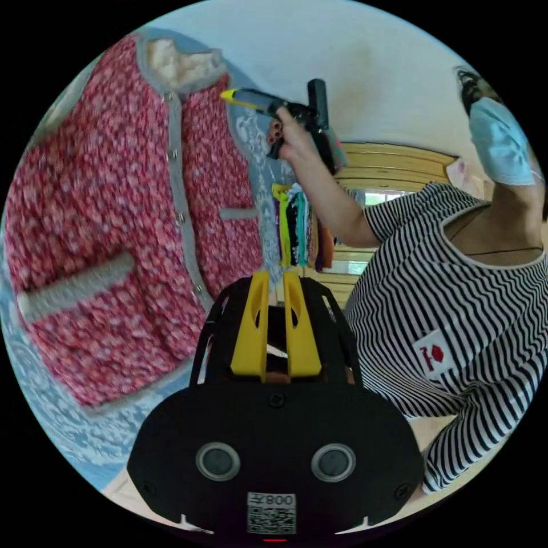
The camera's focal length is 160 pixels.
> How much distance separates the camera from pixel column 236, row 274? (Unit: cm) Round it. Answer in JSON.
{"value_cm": 34}
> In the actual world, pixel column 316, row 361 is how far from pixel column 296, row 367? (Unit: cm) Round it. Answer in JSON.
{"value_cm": 1}
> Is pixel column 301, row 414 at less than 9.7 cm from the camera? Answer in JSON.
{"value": true}
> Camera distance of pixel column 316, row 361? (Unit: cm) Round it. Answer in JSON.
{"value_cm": 6}
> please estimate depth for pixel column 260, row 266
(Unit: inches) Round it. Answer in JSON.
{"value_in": 17}
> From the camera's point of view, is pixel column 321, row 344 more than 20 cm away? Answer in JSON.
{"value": false}
